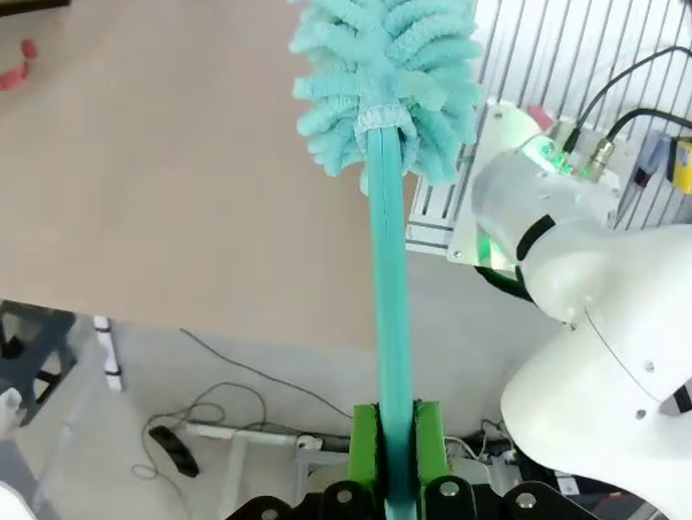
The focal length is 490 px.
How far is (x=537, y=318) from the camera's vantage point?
5.379ft

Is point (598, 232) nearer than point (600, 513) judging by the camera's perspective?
Yes

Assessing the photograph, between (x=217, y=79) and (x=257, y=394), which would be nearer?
(x=217, y=79)

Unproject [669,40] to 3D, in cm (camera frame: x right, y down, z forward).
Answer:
(45.5, -32.3, 53.5)

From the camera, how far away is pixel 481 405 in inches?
73.12

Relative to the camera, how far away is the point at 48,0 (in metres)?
0.397

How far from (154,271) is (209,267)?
73mm

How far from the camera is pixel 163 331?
5.655ft

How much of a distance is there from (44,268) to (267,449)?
1655 millimetres

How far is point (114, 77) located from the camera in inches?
17.62

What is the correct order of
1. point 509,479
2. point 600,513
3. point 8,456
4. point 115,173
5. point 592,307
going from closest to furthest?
point 592,307 < point 115,173 < point 600,513 < point 509,479 < point 8,456

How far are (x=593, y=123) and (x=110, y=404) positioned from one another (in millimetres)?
2110

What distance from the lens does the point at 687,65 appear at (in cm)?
54.7

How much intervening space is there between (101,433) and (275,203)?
2102mm

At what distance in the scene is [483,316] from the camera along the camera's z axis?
1.638 metres

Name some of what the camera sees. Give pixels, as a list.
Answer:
- duster handle [388,259]

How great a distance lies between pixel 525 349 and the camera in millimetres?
1709

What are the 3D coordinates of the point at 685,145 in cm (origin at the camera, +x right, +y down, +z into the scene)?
(49.3, -17.7, 57.6)
